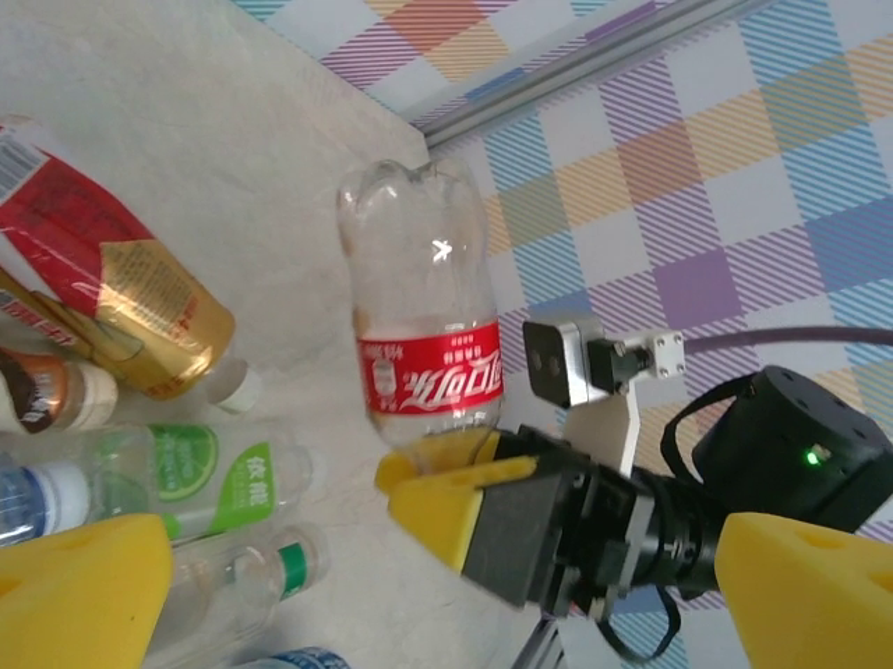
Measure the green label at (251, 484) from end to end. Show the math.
Real size ≈ 4.6 cm
Endpoints: (239, 526), (264, 441)
Apparent size = √((264 - 239)² + (526 - 441)²) = 89 px
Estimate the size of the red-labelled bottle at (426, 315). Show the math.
Real size ≈ 10.6 cm
Endpoints: (404, 166), (443, 431)
Apparent size = √((443 - 404)² + (431 - 166)²) = 268 px
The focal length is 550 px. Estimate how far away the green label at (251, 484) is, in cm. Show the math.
Distance = focal length × real size / apparent size = 550 × 4.6 / 89 = 28.4 cm
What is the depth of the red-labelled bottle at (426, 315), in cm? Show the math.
Distance = focal length × real size / apparent size = 550 × 10.6 / 268 = 21.8 cm
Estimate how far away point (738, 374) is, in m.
0.67
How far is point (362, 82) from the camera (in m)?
0.68
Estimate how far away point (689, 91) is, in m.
0.70
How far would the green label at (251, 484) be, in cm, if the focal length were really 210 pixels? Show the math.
Distance = focal length × real size / apparent size = 210 × 4.6 / 89 = 10.9 cm
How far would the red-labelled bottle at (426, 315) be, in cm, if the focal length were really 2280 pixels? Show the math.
Distance = focal length × real size / apparent size = 2280 × 10.6 / 268 = 90.2 cm
